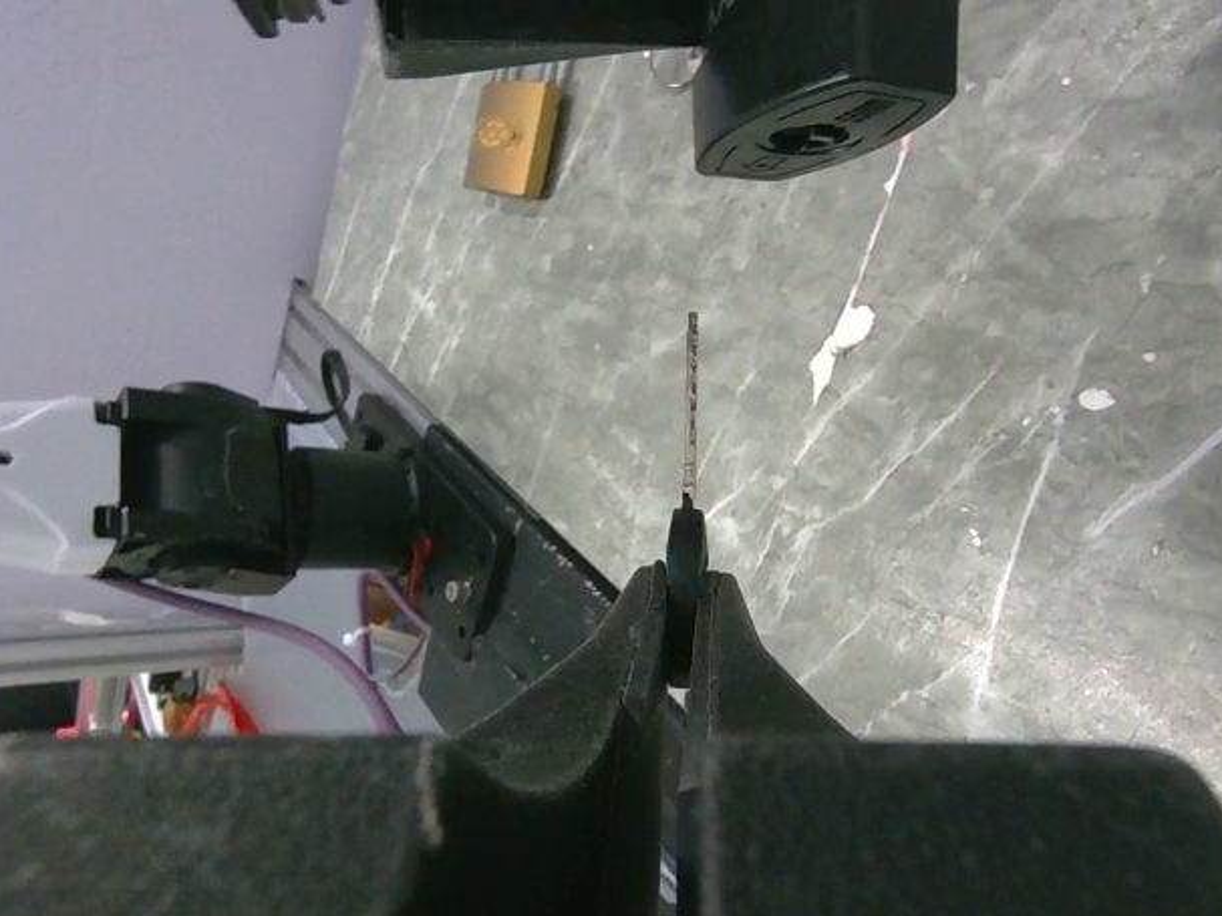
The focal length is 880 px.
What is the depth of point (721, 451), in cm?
30.5
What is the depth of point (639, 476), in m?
0.339
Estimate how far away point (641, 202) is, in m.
0.347
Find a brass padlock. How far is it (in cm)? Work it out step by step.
Pixel: (520, 101)
Endpoints: (503, 192), (524, 81)
Size in pixels = sqrt((524 - 503)^2 + (192 - 81)^2) = 113 px
Actual size: about 5.0 cm
Distance from the camera = focal length * actual size / size in pixels = 880 * 5.0 / 113 = 38.9 cm
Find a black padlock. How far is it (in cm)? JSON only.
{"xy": [828, 71], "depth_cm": 12.5}
